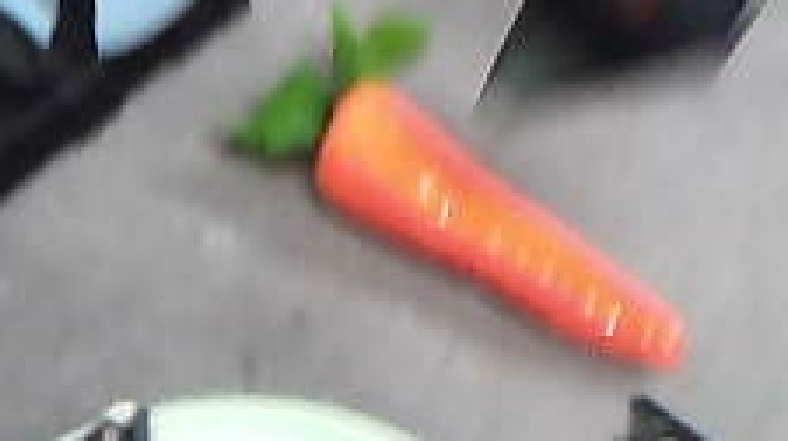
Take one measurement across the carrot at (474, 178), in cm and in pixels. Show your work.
True size ≈ 15.8 cm
Edges: (301, 67), (675, 308)
Size in the image = √((675 - 301)² + (308 - 67)²) = 445 px
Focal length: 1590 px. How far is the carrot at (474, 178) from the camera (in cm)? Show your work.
Distance = focal length × true size / size in the image = 1590 × 15.8 / 445 = 56.5 cm
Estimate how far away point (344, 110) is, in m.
0.545
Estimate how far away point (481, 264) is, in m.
0.519
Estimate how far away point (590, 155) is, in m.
0.572
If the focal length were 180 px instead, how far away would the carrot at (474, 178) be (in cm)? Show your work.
Distance = focal length × true size / size in the image = 180 × 15.8 / 445 = 6.4 cm
